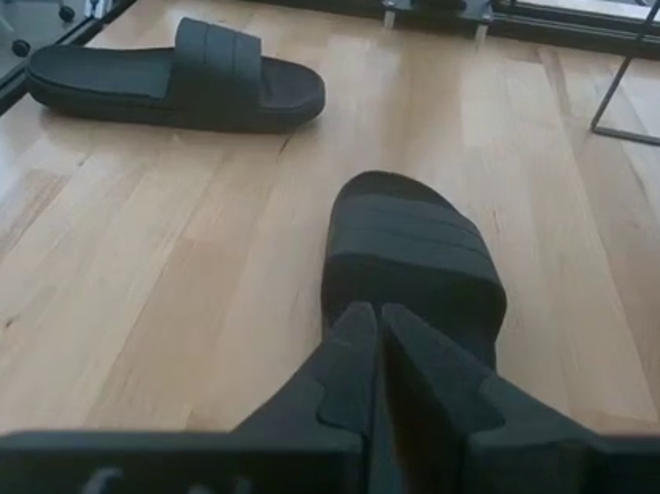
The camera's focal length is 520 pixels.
how far is it point x=350, y=254 to point x=628, y=96
[centimetres] 44.0
How far is point x=320, y=253 from where the picture was taken? [centimetres] 33.0
Find the depth of point x=147, y=289. [centimetres] 29.6
depth of point x=409, y=277
[centimetres] 24.4
Which object lies further away from the lens, point x=205, y=274 or point x=350, y=254? point x=205, y=274
Give me the range from the camera to point x=628, y=96. [centimetres] 53.2
